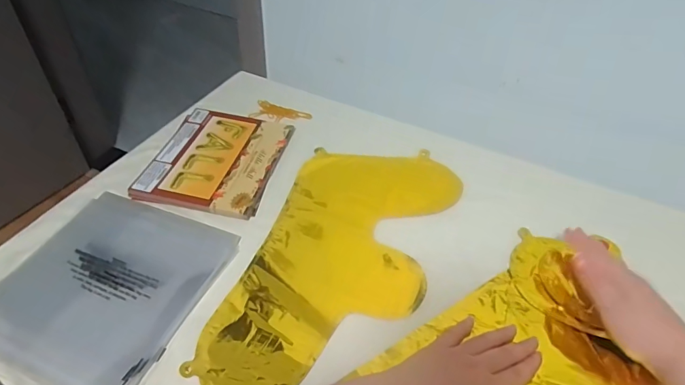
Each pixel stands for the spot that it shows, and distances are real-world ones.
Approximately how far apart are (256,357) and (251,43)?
73.3 cm

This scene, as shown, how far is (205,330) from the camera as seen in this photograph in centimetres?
43.6

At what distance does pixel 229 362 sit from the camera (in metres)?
0.419

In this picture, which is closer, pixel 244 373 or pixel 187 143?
pixel 244 373

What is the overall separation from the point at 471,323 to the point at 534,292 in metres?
0.091

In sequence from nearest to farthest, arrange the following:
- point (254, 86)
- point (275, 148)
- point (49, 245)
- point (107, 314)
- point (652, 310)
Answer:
point (652, 310), point (107, 314), point (49, 245), point (275, 148), point (254, 86)

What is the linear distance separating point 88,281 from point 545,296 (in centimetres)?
50.3

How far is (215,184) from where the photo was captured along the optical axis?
0.583 m

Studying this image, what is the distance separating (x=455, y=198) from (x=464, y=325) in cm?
19.6

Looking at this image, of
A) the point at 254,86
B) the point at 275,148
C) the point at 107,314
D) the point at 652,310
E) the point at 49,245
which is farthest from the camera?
the point at 254,86

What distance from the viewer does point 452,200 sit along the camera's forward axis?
0.600 meters

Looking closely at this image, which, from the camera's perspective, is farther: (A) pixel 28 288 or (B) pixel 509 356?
(A) pixel 28 288

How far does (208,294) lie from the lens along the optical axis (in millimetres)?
467

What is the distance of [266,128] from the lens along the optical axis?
2.214ft

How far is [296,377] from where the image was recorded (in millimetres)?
412

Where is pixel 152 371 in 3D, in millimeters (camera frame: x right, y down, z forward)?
(-181, 170, 409)

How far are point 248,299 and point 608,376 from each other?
1.204 ft

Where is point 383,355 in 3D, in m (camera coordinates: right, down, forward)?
(0.040, 0.161, 0.432)

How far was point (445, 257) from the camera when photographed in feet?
1.775

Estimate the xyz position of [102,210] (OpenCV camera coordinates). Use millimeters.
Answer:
(-305, 23, 548)

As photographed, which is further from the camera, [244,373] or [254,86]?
[254,86]

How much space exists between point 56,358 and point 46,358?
1.2cm

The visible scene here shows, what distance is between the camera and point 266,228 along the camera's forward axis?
542 mm
